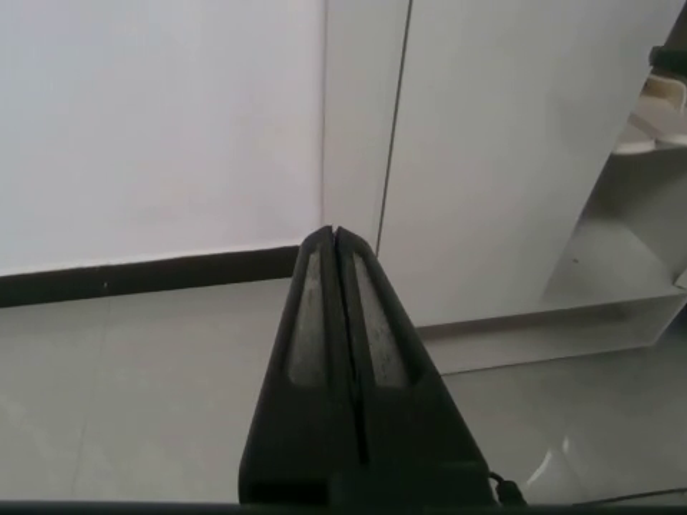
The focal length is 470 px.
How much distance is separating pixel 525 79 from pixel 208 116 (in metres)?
0.40

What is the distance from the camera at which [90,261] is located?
0.71m

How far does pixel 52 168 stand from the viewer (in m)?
0.61

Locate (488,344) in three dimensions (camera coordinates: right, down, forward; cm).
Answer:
(22.8, 13.8, 76.5)

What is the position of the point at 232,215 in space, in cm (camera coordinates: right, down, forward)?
(-17.9, -6.8, 73.1)

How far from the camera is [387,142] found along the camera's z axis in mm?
430

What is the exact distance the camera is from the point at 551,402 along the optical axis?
726mm

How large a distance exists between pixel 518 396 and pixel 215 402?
17.86 inches

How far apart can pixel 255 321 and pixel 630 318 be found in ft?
2.06

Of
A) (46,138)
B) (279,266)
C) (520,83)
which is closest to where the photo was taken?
(520,83)

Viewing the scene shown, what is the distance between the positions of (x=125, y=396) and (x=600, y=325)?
77.8cm

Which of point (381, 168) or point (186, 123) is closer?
point (381, 168)

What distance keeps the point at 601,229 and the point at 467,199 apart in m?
0.41

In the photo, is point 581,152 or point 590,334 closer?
point 581,152

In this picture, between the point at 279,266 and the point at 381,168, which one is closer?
the point at 381,168

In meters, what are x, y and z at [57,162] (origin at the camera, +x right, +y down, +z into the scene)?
(-0.398, -0.133, 0.609)

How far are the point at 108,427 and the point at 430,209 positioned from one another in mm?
524

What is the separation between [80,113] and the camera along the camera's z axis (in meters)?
0.58

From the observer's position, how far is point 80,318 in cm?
72.7

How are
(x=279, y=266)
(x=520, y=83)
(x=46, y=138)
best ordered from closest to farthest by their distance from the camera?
(x=520, y=83), (x=46, y=138), (x=279, y=266)

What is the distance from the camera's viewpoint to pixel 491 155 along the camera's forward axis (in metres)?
0.47

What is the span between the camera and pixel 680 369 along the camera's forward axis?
79.6 centimetres

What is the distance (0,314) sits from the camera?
28.10 inches
